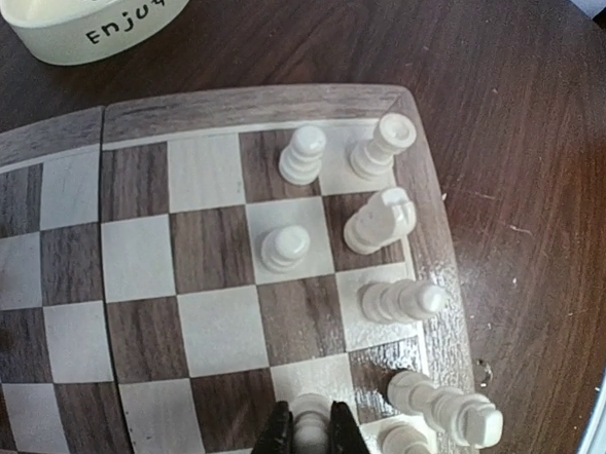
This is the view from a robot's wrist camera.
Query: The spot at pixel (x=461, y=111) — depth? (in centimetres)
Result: 18.9 centimetres
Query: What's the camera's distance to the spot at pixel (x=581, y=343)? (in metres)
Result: 0.168 metres
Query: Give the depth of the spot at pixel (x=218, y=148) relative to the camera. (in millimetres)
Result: 133 millimetres
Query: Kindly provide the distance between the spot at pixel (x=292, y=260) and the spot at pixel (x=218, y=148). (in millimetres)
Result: 59 millimetres
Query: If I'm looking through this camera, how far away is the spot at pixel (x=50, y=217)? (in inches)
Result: 4.6 inches
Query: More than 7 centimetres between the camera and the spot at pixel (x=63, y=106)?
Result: yes
